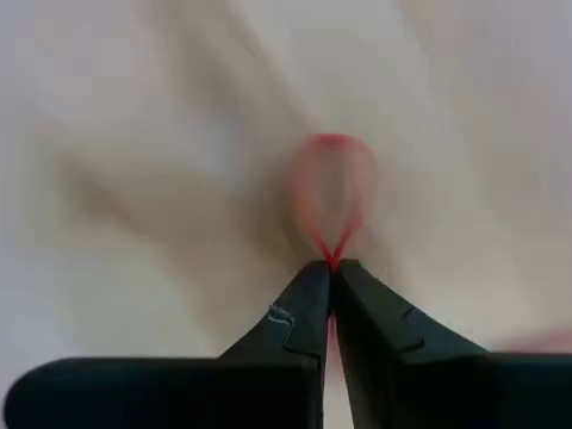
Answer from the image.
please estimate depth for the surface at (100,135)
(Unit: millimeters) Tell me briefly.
106 millimeters, roughly.
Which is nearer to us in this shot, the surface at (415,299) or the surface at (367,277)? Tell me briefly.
The surface at (367,277) is the nearer one.
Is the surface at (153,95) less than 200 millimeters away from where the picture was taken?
yes
